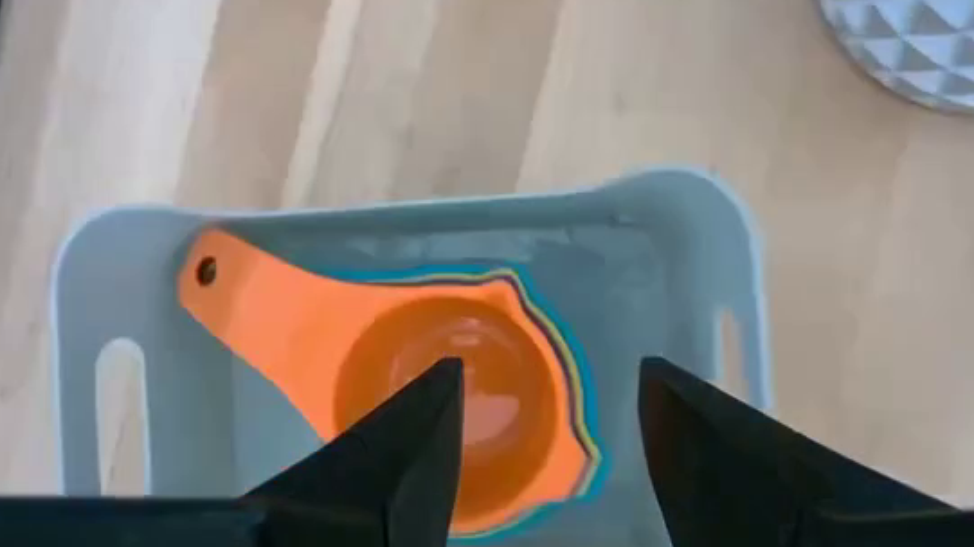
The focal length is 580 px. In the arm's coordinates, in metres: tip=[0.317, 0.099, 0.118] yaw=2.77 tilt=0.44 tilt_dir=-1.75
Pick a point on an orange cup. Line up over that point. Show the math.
Orange cup: pixel (499, 398)
Where the gripper would land: (548, 361)
Error right in the image ~ -0.014 m
Error up in the image ~ -0.011 m
Image right, in the arm's axes = (cos(yaw), sin(yaw)) = (cos(2.77), sin(2.77)) = (-0.932, 0.363)
Image up, in the arm's axes = (-sin(yaw), cos(yaw)) = (-0.363, -0.932)
Move = error right * image right + error up * image up = -0.014 * (-0.932, 0.363) + (-0.011) * (-0.363, -0.932) = (0.017, 0.005) m
Target = tip + move = (0.317, 0.099) + (0.017, 0.005) = (0.334, 0.104) m
Length of the move = sqrt(0.017**2 + 0.005**2) = 0.018 m
Already lined up (within 0.02 m)? 0.018 < 0.02, so yes
